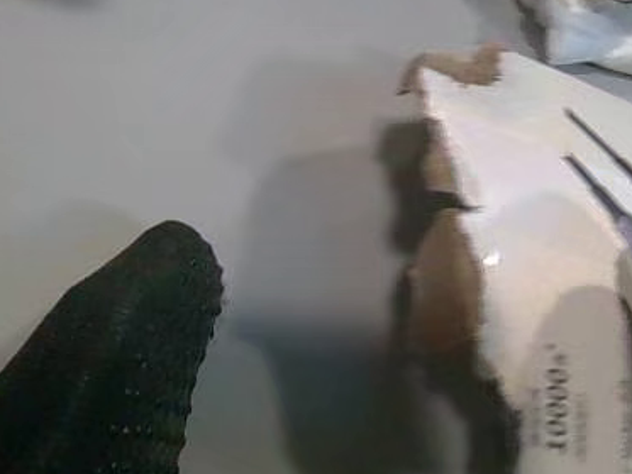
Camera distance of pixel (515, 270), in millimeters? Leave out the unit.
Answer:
108
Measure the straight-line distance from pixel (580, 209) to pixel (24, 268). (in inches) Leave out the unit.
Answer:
3.6
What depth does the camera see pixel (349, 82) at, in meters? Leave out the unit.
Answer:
0.175
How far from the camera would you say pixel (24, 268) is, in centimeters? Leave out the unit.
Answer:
11.3
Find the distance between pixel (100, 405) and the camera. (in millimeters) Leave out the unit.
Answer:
67
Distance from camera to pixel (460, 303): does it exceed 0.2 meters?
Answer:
no
